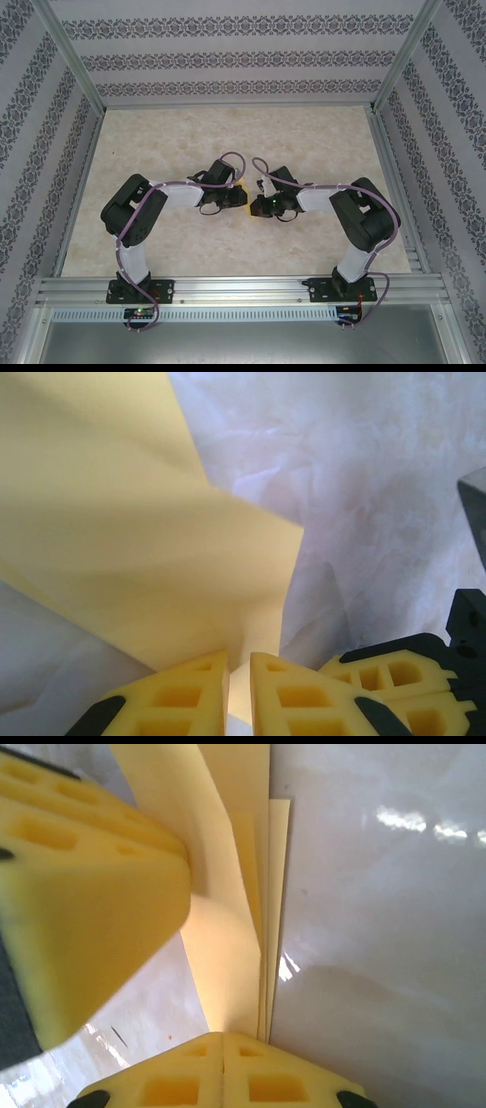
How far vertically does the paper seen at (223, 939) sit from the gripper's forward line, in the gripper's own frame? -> Looks like 3.1 centimeters up.
